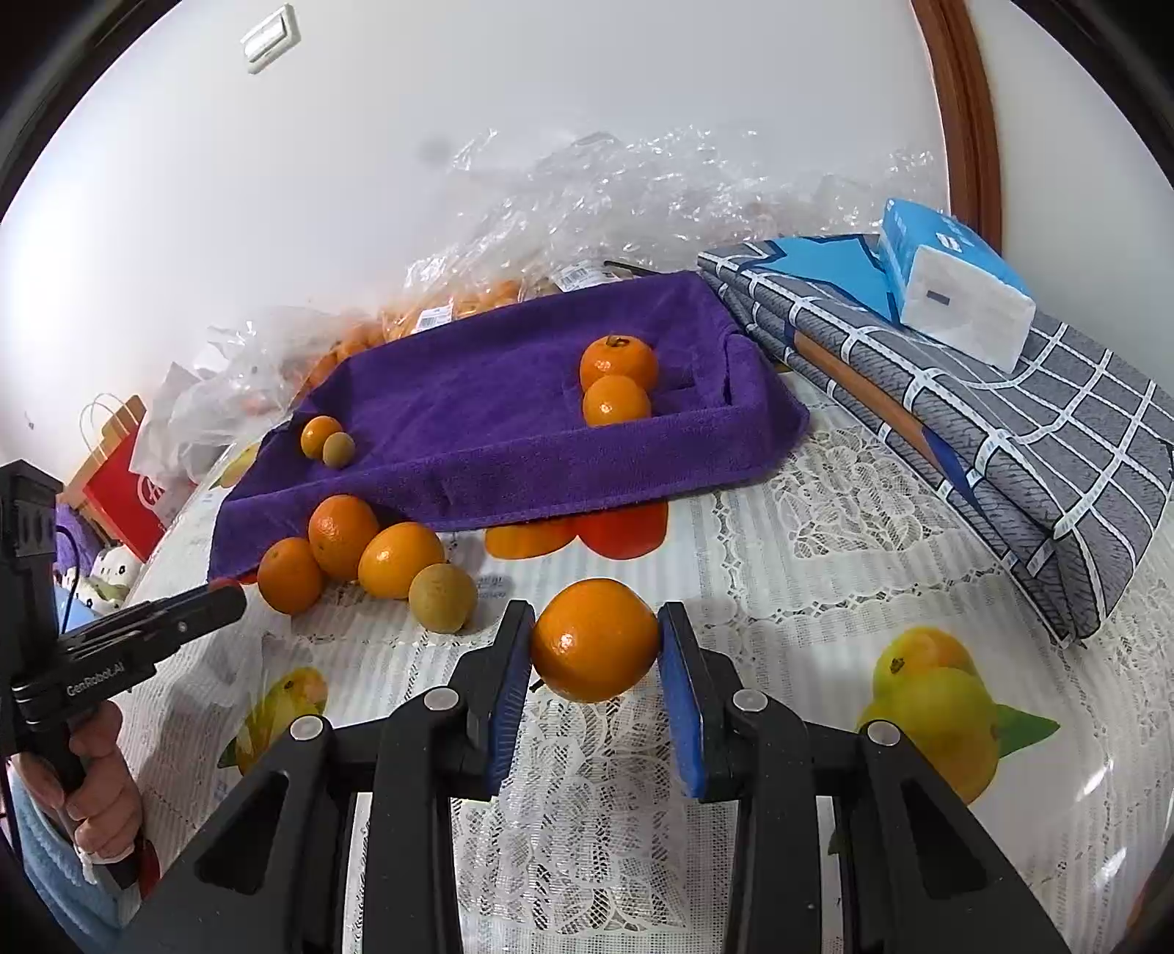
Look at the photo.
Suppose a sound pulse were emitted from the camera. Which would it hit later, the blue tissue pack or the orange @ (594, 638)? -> the blue tissue pack
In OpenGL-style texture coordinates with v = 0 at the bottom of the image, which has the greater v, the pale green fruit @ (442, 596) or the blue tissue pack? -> the blue tissue pack
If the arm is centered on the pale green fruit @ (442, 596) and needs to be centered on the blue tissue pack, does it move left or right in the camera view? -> right
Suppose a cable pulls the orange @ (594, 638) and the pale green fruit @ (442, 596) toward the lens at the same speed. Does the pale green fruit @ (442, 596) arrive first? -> no
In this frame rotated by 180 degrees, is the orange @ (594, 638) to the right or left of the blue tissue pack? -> right
